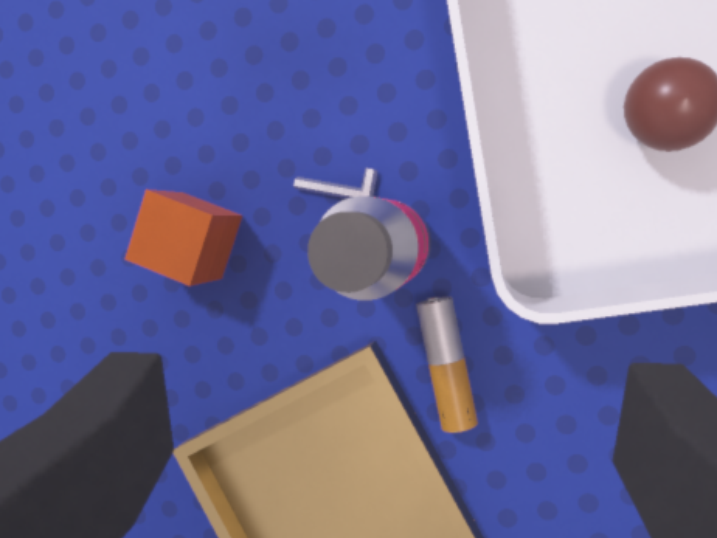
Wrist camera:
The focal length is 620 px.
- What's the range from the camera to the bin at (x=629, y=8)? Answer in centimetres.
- The depth is 28.5 centimeters.
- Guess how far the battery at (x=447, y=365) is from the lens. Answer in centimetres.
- I'd estimate 30.1 centimeters.
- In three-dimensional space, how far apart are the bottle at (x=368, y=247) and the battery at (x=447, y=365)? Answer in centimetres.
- It comes to 10.1 centimeters.
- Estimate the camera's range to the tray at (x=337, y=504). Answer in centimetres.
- I'd estimate 33.5 centimeters.
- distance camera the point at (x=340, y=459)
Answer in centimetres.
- Its depth is about 33.3 centimeters.
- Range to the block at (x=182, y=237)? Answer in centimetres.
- Depth: 30.5 centimeters.
